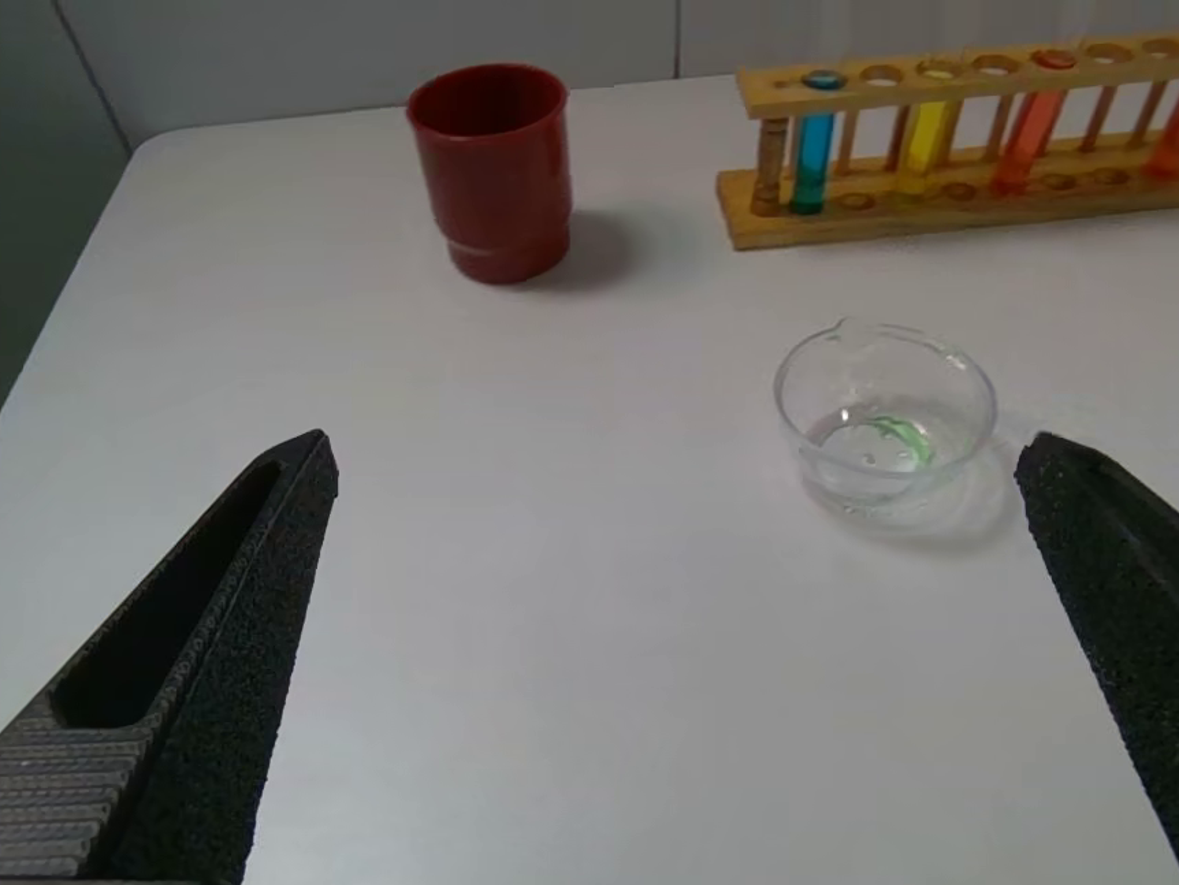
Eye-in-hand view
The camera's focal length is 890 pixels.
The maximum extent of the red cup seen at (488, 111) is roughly 115 mm.
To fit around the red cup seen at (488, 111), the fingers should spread 72 mm.
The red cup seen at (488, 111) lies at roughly 483 mm from the camera.
